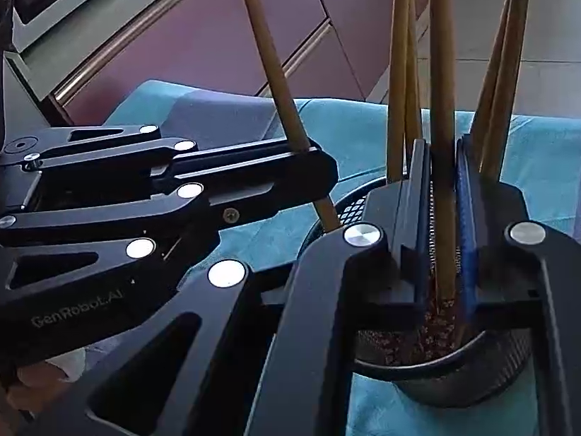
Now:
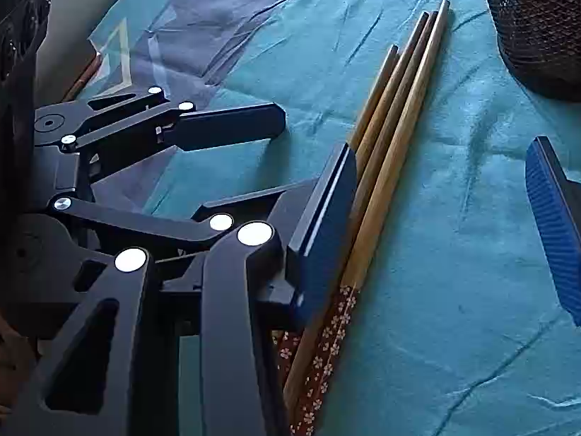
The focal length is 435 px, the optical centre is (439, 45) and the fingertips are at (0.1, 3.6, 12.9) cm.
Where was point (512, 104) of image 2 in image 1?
[385, 401]
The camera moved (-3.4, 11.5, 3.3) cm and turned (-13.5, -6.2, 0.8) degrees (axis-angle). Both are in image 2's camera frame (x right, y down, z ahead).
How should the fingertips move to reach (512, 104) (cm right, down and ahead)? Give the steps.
In image 1: (385, 401)
Lens distortion: too large to triangulate
Depth by eye ≈ 17.4 cm
Right of the camera = (x - centre x) * depth / focal length = (512 - 439) * 17.4 / 435 = 2.9 cm
Down from the camera = (y - centre y) * depth / focal length = (104 - 45) * 17.4 / 435 = 2.4 cm
From the fingertips = (right, down, depth) - fingertips = (2.9, 2.4, 17.4) - (0.1, 3.6, 12.9) = (2.8, -1.2, 4.5) cm
Between the fingers? no
